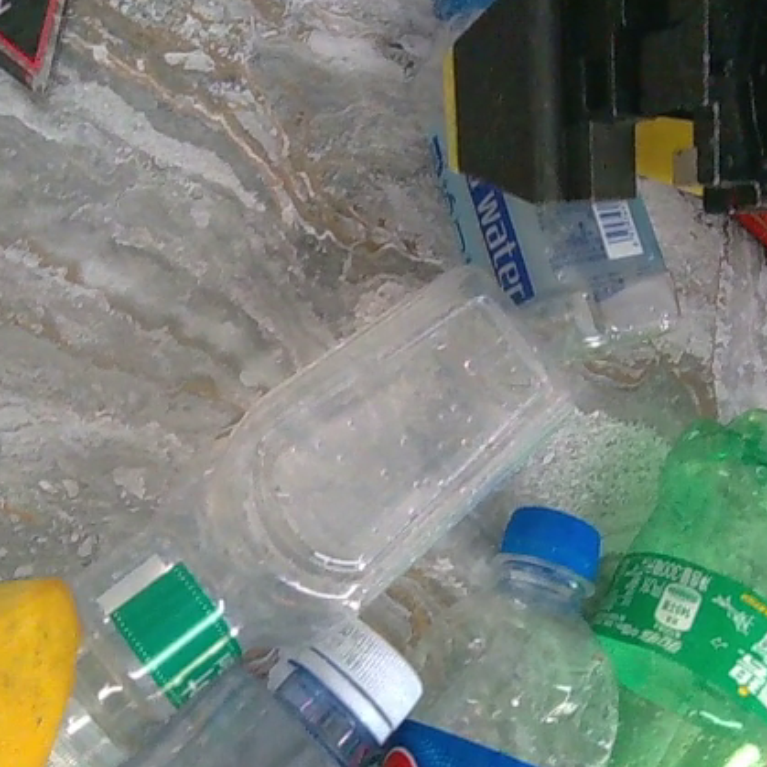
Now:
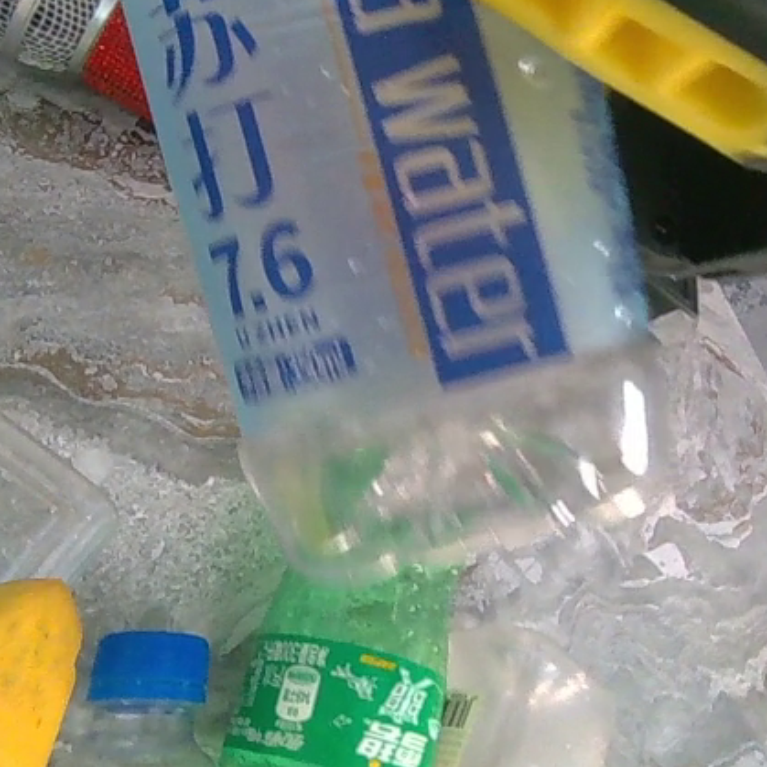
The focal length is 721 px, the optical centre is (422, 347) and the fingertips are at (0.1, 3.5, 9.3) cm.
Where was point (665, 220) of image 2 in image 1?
out of view
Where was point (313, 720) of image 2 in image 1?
[692, 633]
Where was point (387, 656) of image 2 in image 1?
[766, 601]
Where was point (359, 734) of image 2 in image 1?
[732, 660]
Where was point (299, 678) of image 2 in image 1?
[680, 594]
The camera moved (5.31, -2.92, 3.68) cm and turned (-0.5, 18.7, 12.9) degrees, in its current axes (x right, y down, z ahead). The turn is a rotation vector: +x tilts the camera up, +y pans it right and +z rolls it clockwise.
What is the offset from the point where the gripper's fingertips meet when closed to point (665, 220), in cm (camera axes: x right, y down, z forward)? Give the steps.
Match in image 1: out of view, so can't triangulate
Depth by eye ~ 14.5 cm
Right of the camera = (x - centre x) * depth / focal length = (665 - 422) * 14.5 / 721 = 4.9 cm
Down from the camera = (y - centre y) * depth / focal length = (220 - 347) * 14.5 / 721 = -2.6 cm
From the fingertips = (right, down, depth) - fingertips = (4.9, -2.6, 14.5) - (0.1, 3.5, 9.3) = (4.8, -6.1, 5.2) cm
Between the fingers? no
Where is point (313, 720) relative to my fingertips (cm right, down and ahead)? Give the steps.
Match in image 1: (692, 633)
Lens distortion: small
Without the rotation = (692, 633) rotated by (0.5, -18.7, -12.9) degrees = (497, 568)
Shift in x = 497 - 313 = 184 px
Pixels from centre = 497 - 422 = 75 px
Depth = (focal length * move right - pixels from centre * move ahead) / shift = (721 * 5.31 - 75 * 3.68) / 184 = (3828.51 - 276) / 184 = 3552.51 / 184 = 19.3 cm
Right of the camera = (x - centre x) * depth / focal length = (313 - 422) * 19.3 / 721 = -2.9 cm
Down from the camera = (y - centre y) * depth / focal length = (720 - 347) * 19.3 / 721 = 10.0 cm
From the fingertips = (right, down, depth) - fingertips = (-2.9, 10.0, 19.3) - (0.1, 3.5, 9.3) = (-3.0, 6.5, 10.0) cm
Between the fingers? no
